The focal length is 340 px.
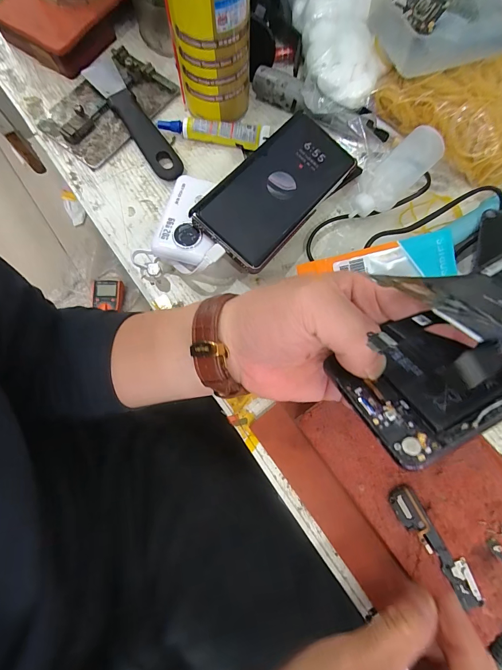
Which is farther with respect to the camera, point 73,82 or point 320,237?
point 73,82

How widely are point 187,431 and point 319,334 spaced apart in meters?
0.29

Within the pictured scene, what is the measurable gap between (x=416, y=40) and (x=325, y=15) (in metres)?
0.10

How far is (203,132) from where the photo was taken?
333 mm

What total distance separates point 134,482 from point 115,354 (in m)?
0.19

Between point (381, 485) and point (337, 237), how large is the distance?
0.21 meters

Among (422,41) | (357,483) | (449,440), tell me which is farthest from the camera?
(422,41)

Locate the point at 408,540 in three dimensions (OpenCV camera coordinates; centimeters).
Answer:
(10.6, 13.7, 22.5)

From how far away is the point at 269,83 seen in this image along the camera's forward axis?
13.24 inches

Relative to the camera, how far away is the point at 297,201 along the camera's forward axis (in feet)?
0.99

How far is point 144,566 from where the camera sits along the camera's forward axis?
0.33m

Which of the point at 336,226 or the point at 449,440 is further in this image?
the point at 336,226

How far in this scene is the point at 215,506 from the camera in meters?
0.36

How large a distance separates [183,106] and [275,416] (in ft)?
1.08

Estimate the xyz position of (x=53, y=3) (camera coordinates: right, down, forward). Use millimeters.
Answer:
(-209, -350, 356)

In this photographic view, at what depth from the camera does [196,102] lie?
1.095 ft

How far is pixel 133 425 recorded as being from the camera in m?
0.40

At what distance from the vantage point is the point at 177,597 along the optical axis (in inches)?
12.51

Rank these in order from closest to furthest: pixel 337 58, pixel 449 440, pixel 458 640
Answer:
pixel 449 440
pixel 458 640
pixel 337 58

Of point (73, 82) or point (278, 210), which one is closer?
point (278, 210)

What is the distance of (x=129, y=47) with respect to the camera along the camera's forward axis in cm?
38.0

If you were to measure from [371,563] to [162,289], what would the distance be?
0.914ft

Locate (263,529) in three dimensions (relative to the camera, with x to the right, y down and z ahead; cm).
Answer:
(1.3, 19.7, 34.2)
